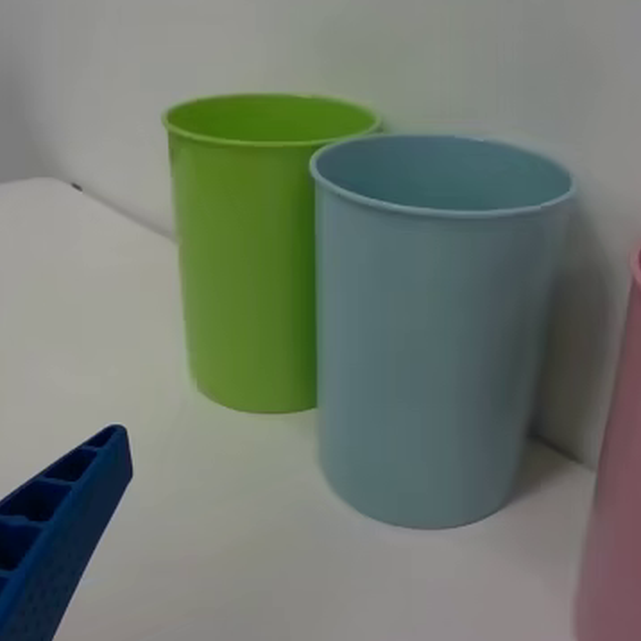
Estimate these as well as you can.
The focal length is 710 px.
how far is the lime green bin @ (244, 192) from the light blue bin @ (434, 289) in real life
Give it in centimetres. 16.3 centimetres
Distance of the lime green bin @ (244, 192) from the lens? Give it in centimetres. 47.3 centimetres
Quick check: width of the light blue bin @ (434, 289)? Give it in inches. 5.5 inches
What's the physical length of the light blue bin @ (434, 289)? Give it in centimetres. 26.3 centimetres
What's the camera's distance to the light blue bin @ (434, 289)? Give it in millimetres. 380 millimetres
